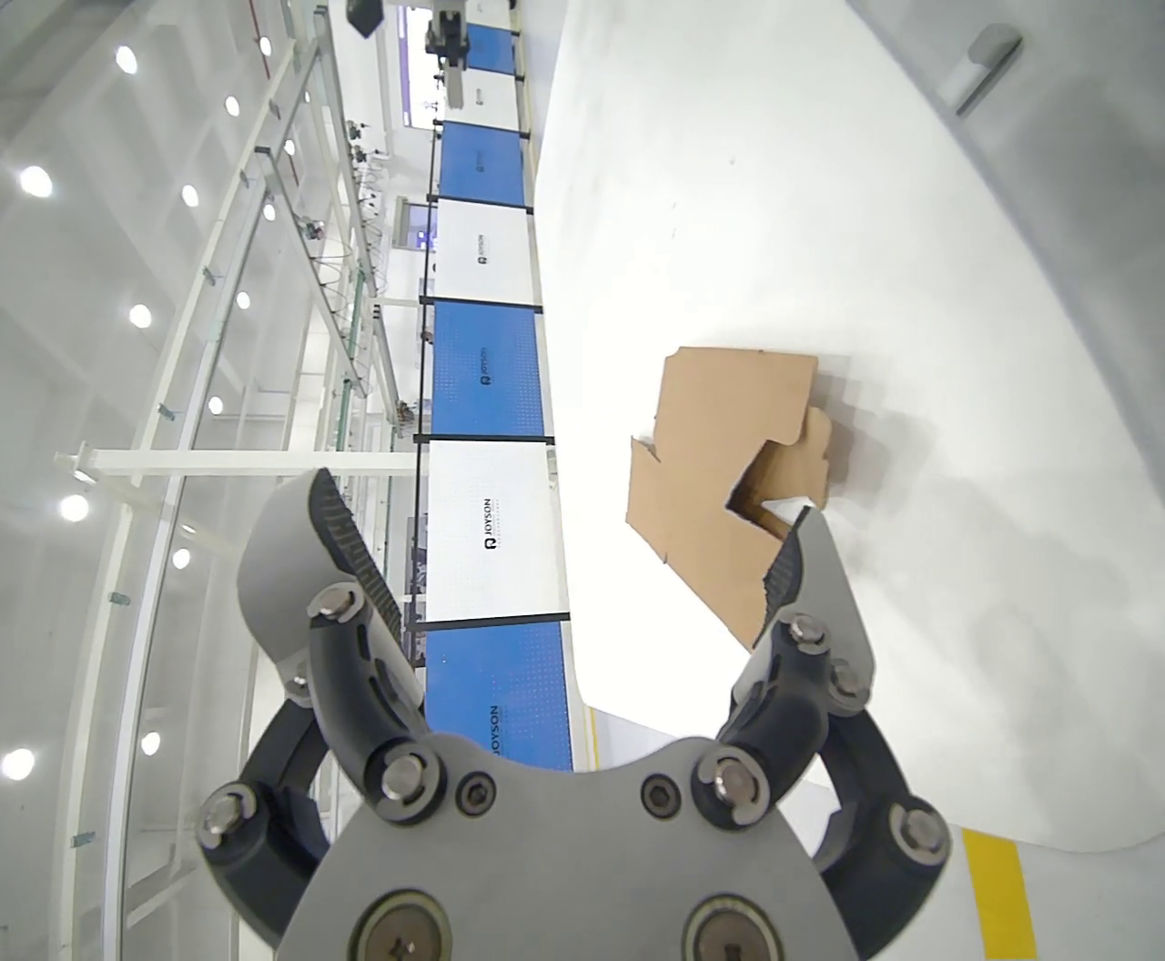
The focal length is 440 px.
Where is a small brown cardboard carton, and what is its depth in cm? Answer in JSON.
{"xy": [742, 439], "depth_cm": 21.3}
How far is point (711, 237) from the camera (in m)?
0.275
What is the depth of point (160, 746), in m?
3.503
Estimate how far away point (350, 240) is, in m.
5.809
